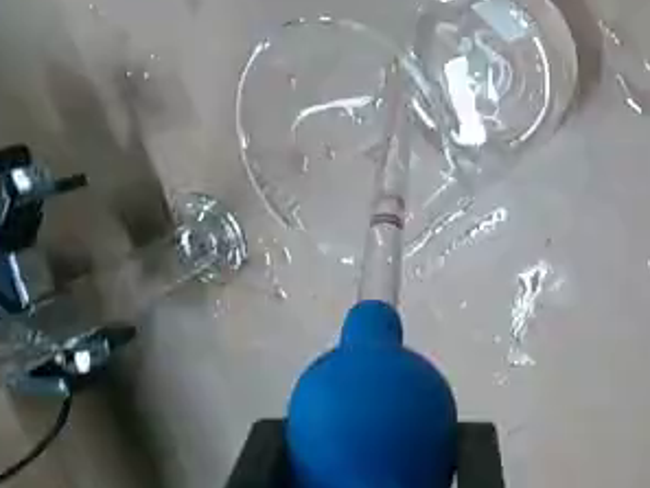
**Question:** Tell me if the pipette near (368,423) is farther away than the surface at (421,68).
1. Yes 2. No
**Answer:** 2.

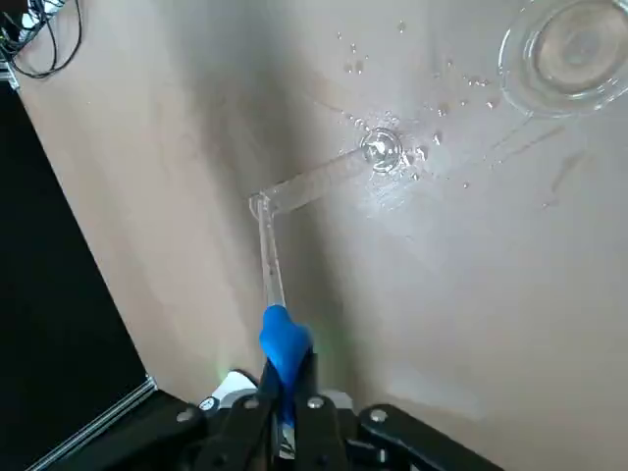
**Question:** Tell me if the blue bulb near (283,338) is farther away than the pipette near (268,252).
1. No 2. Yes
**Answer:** 1.

